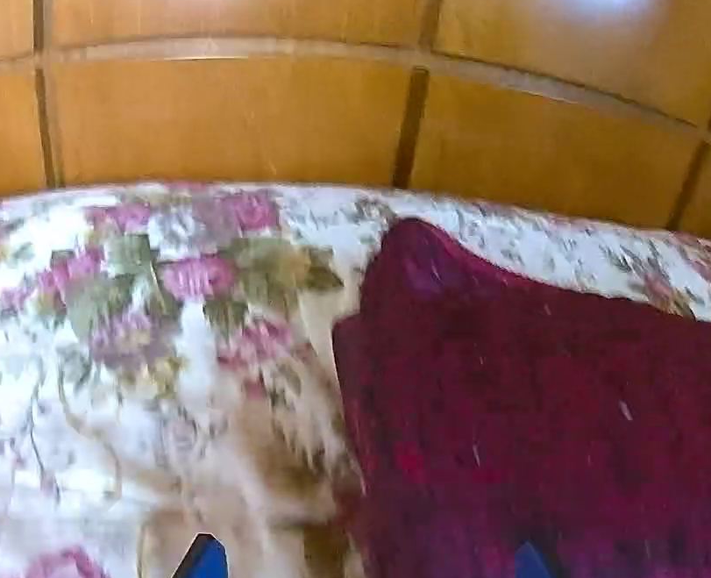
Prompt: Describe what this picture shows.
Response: A dark red piece of fabric lies on a floral-patterned cloth surface in front of a shiny wooden panelled background, with two blue gripper tips at the bottom edge.

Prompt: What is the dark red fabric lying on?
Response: A floral-patterned cloth

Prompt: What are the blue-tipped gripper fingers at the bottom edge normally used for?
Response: Grasping and picking up objects

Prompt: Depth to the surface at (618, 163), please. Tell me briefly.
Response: I'd estimate 24.2 inches.

